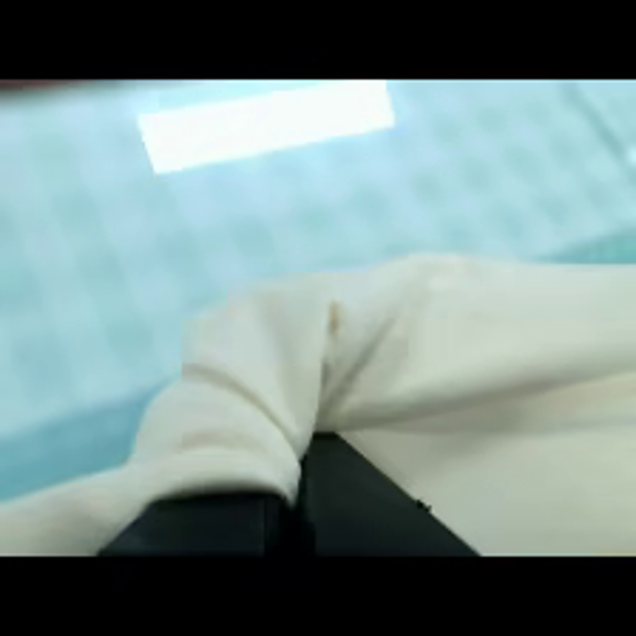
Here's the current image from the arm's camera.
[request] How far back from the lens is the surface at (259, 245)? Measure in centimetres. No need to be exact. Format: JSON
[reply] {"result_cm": 69}
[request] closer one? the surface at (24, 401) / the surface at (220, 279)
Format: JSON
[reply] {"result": "surface at (24, 401)"}
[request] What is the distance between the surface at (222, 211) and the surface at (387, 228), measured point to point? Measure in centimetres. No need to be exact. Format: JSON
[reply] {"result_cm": 18}
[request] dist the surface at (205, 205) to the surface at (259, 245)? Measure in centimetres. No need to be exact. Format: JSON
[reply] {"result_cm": 7}
